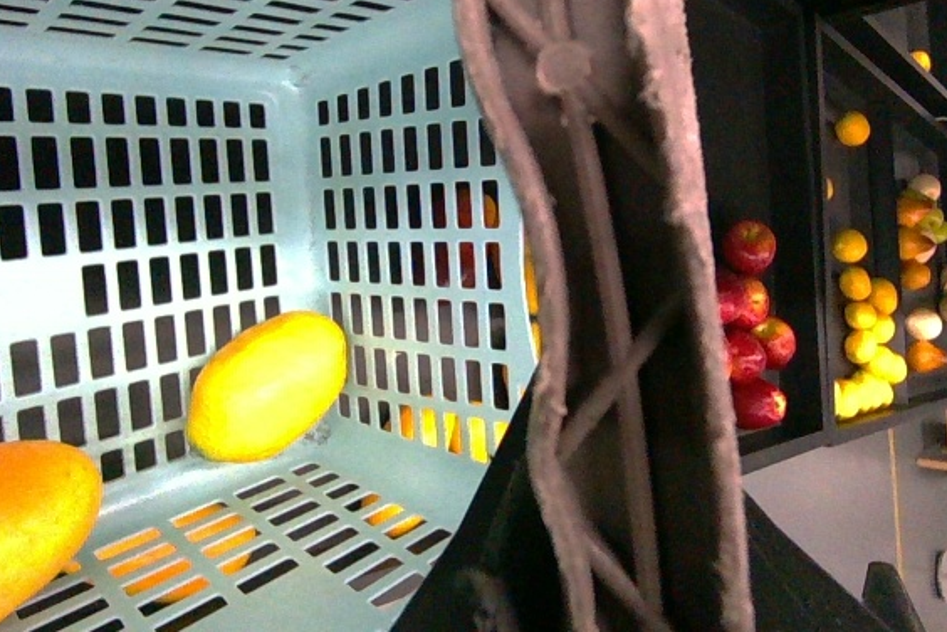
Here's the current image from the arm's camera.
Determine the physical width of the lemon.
roughly 0.057 m
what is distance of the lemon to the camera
roughly 0.306 m
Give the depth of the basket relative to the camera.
roughly 0.266 m
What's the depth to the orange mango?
roughly 0.229 m
